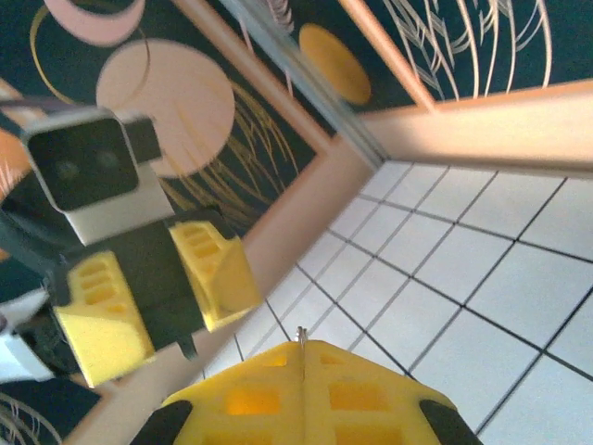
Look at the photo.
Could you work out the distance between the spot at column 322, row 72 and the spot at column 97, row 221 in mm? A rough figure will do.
Approximately 641 mm.
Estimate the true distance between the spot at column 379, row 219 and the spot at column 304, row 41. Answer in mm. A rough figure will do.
Approximately 363 mm.
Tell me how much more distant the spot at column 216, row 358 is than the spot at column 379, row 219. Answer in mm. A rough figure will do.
Approximately 103 mm.
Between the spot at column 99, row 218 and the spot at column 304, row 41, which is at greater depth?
The spot at column 304, row 41.
